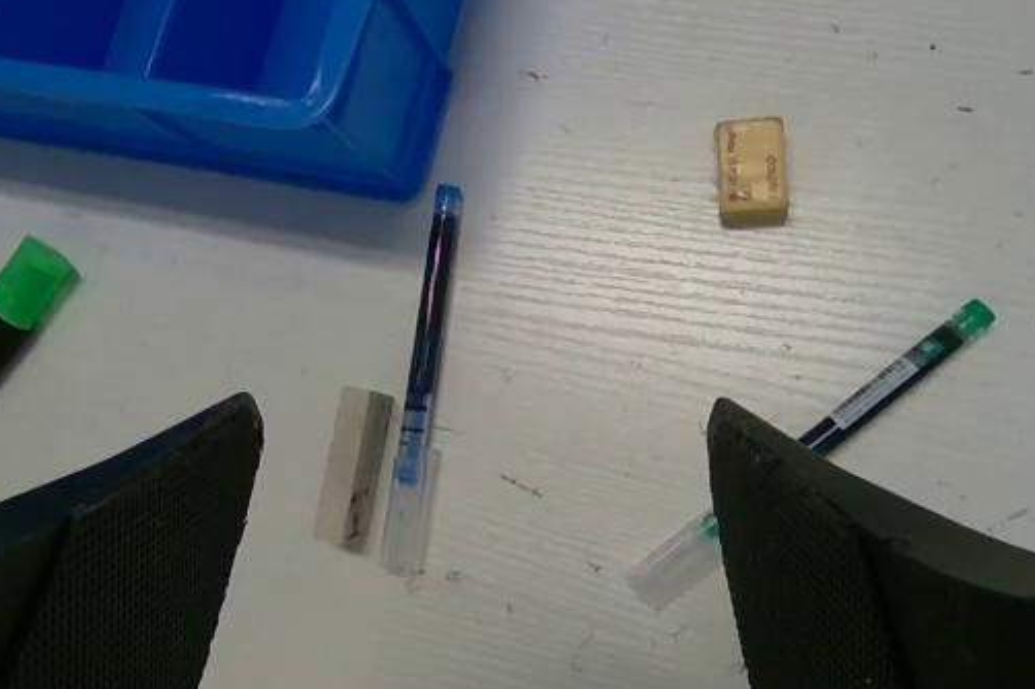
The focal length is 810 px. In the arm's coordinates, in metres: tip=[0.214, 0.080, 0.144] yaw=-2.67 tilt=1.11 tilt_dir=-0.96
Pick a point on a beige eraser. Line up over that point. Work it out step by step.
Beige eraser: at (751, 170)
Going straight down, the gripper lands at: (605, 453)
Gap right in the picture ≈ 0.053 m
Gap up in the picture ≈ 0.093 m
Picture right, in the arm's axes = (cos(yaw), sin(yaw)) = (cos(-2.67), sin(-2.67)) = (-0.891, -0.454)
Picture up, in the arm's axes = (-sin(yaw), cos(yaw)) = (0.454, -0.891)
Move = gap right × picture right + gap up × picture up = 0.053 × (-0.891, -0.454) + 0.093 × (0.454, -0.891) = (-0.005, -0.107) m
Goal = tip + move = (0.214, 0.080) + (-0.005, -0.107) = (0.209, -0.027) m
Length of the move = √((-0.005)² + (-0.107)²) = 0.107 m
Lined up already (within 0.02 m)? 0.107 ≥ 0.02, so no
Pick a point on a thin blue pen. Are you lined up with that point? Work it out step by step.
Thin blue pen: at (427, 333)
Going straight down, the gripper lands at: (605, 453)
Gap right in the picture ≈ -0.063 m
Gap up in the picture ≈ 0.043 m
Picture right, in the arm's axes = (cos(yaw), sin(yaw)) = (cos(-2.67), sin(-2.67)) = (-0.891, -0.454)
Picture up, in the arm's axes = (-sin(yaw), cos(yaw)) = (0.454, -0.891)
Move = gap right × picture right + gap up × picture up = -0.063 × (-0.891, -0.454) + 0.043 × (0.454, -0.891) = (0.076, -0.010) m
Goal = tip + move = (0.214, 0.080) + (0.076, -0.010) = (0.290, 0.070) m
Length of the move = √(0.076² + (-0.010)²) = 0.077 m
Lined up (within 0.02 m)? 0.077 ≥ 0.02, so no
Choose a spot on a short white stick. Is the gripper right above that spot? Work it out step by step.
Short white stick: at (353, 465)
Going straight down, the gripper lands at: (605, 453)
Gap right in the picture ≈ -0.084 m
Gap up in the picture ≈ -0.004 m
Picture right, in the arm's axes = (cos(yaw), sin(yaw)) = (cos(-2.67), sin(-2.67)) = (-0.891, -0.454)
Picture up, in the arm's axes = (-sin(yaw), cos(yaw)) = (0.454, -0.891)
Move = gap right × picture right + gap up × picture up = -0.084 × (-0.891, -0.454) + (-0.004) × (0.454, -0.891) = (0.073, 0.042) m
Goal = tip + move = (0.214, 0.080) + (0.073, 0.042) = (0.287, 0.122) m
Length of the move = √(0.073² + 0.042²) = 0.084 m
Lined up (within 0.02 m)? 0.084 ≥ 0.02, so no
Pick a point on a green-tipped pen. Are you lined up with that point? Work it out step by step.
Green-tipped pen: at (895, 372)
Going straight down, the gripper lands at: (605, 453)
Gap right in the picture ≈ 0.093 m
Gap up in the picture ≈ 0.024 m
Picture right, in the arm's axes = (cos(yaw), sin(yaw)) = (cos(-2.67), sin(-2.67)) = (-0.891, -0.454)
Picture up, in the arm's axes = (-sin(yaw), cos(yaw)) = (0.454, -0.891)
Move = gap right × picture right + gap up × picture up = 0.093 × (-0.891, -0.454) + 0.024 × (0.454, -0.891) = (-0.072, -0.064) m
Goal = tip + move = (0.214, 0.080) + (-0.072, -0.064) = (0.142, 0.016) m
Length of the move = √((-0.072)² + (-0.064)²) = 0.096 m
Lined up (within 0.02 m)? 0.096 ≥ 0.02, so no
